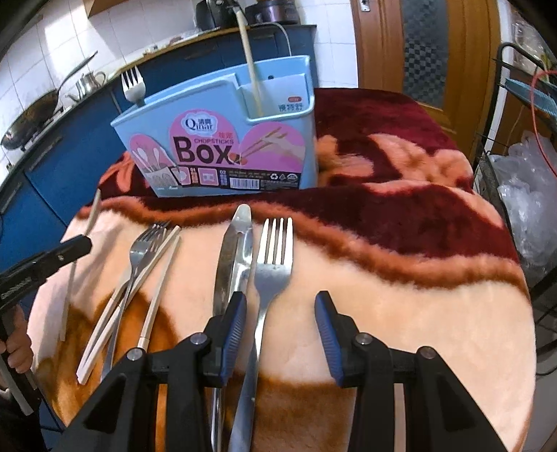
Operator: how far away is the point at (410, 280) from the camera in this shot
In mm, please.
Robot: 117mm.
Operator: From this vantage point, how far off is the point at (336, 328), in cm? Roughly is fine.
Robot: 8cm.
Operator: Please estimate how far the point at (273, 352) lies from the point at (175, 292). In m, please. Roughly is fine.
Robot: 0.08m.
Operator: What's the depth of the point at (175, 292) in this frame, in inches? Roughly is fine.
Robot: 6in.
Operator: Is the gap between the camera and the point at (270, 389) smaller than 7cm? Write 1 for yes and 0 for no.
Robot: 0
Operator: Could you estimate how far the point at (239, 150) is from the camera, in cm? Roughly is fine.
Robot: 17cm.
